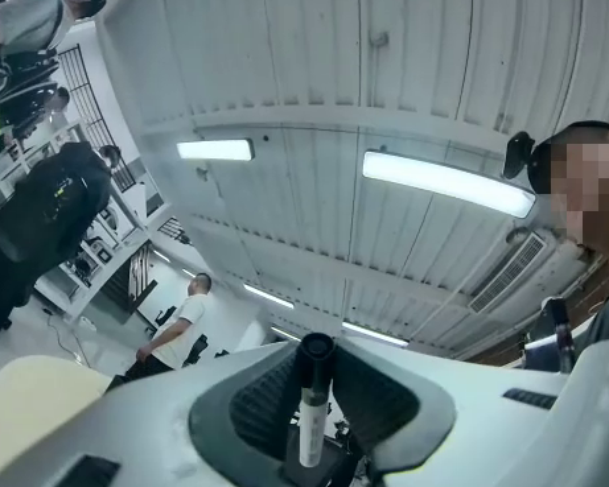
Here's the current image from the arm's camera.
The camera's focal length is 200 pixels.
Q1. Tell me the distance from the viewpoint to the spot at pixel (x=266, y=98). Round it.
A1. approximately 152 cm

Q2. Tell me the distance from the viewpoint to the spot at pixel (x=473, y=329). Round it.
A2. approximately 255 cm

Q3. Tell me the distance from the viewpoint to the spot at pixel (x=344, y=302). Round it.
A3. approximately 360 cm

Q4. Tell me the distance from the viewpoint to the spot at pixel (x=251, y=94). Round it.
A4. approximately 154 cm

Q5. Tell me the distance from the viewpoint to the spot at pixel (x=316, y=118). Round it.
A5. approximately 132 cm

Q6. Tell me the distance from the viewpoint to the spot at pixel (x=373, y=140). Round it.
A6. approximately 144 cm

